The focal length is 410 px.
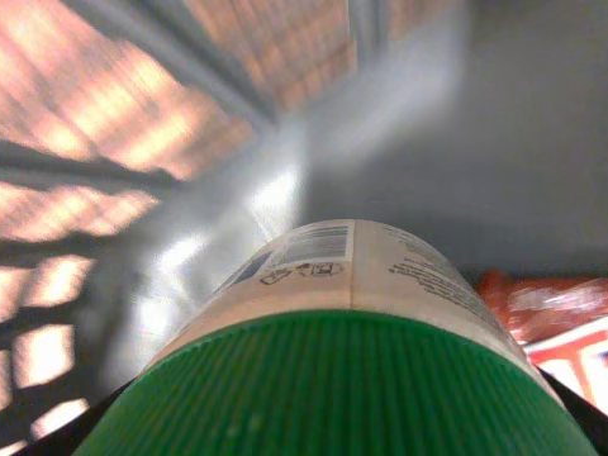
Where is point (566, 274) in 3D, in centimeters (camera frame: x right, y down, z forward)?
(8.5, 1.5, 12.6)

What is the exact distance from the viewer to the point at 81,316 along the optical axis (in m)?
0.143

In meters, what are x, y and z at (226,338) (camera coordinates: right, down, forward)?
(-0.012, 0.017, 0.063)

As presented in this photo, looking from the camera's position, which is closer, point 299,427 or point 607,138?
point 299,427

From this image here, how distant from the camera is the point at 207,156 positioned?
0.415 feet

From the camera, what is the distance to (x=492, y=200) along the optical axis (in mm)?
128

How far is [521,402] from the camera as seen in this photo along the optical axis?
0.054m

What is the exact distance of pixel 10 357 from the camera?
12.2 centimetres

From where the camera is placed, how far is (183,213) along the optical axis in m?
0.137

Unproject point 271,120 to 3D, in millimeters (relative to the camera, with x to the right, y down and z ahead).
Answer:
(-9, -32, 124)

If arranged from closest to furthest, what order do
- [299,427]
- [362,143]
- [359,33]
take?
[299,427]
[359,33]
[362,143]

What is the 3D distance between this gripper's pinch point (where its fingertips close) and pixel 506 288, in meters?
0.066

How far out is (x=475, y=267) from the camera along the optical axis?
132mm

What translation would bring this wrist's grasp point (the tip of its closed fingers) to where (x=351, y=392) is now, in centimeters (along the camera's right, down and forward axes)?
(-0.1, -1.3, -4.4)

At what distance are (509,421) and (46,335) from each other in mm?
134

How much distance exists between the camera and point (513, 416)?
0.051 meters

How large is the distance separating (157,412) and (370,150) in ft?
0.324

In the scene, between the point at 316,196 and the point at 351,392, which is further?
the point at 316,196

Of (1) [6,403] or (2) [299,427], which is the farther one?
(1) [6,403]

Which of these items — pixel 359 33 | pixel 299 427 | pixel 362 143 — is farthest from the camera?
pixel 362 143

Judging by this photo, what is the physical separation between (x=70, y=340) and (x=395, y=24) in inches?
5.54

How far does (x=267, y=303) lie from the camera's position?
2.70 inches

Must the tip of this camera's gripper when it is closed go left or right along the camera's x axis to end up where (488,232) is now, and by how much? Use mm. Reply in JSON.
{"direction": "right", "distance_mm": 53}

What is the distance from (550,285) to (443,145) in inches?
2.14

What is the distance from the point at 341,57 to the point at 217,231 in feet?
0.222

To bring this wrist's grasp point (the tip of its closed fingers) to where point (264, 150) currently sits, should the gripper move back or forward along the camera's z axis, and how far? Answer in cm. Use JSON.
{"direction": "forward", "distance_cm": 3.4}
